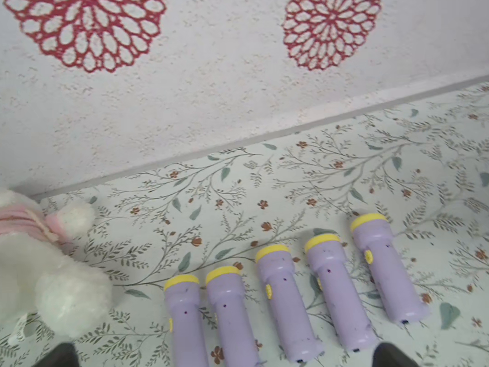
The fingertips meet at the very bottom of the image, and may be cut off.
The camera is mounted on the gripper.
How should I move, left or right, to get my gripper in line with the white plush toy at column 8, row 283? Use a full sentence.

Relative to my fingers, the white plush toy at column 8, row 283 is on my left.

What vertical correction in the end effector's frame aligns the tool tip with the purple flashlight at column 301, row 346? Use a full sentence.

The up/down move of the end effector in its own frame that lines it up with the purple flashlight at column 301, row 346 is 19.3 centimetres down.

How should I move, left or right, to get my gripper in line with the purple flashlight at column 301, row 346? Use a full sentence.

Relative to my fingers, the purple flashlight at column 301, row 346 is on my right.

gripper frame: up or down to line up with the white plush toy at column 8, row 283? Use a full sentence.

To aim directly at the white plush toy at column 8, row 283, the end effector must shift, in its own frame, down.

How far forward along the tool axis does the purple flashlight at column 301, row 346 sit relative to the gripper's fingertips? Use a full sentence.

Ignoring sideways offset, the purple flashlight at column 301, row 346 is ahead of the fingertips along the gripper's axis by 14.9 centimetres.

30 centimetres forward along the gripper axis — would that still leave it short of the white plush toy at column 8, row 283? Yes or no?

No.

